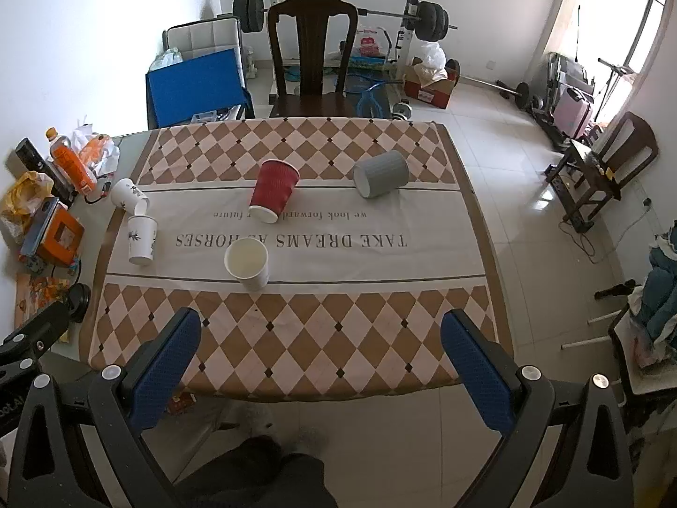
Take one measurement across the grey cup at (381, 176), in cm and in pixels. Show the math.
Physical size ≈ 8.2 cm
Opposite edges: (374, 156), (387, 193)
Apparent size = √((387 - 374)² + (193 - 156)²) = 39 px
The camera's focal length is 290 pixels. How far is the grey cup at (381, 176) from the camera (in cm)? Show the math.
Depth = focal length · physical size / apparent size = 290 · 8.2 / 39 = 61.0 cm
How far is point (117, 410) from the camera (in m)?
0.05
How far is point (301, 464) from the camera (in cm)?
61.8
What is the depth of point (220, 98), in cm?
121.8
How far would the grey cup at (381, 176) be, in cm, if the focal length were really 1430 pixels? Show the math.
Depth = focal length · physical size / apparent size = 1430 · 8.2 / 39 = 300.7 cm
